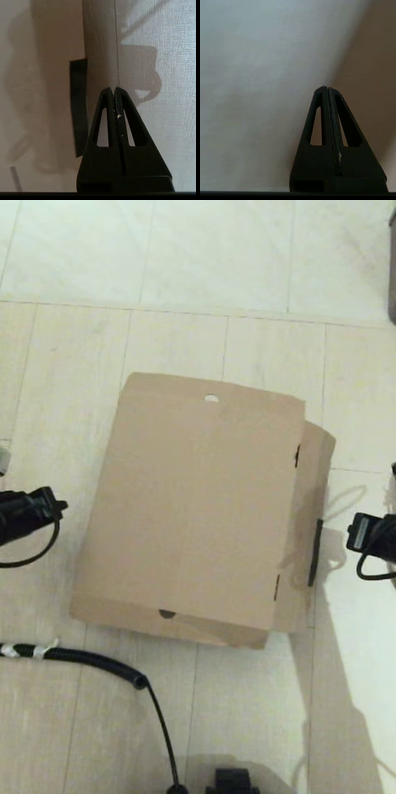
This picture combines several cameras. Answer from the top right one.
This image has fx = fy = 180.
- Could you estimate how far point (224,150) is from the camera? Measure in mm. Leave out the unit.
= 225
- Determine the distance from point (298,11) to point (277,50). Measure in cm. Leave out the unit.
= 5.0
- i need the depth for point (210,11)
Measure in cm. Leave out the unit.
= 17.4
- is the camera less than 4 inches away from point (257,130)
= no
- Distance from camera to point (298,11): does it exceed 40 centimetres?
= no
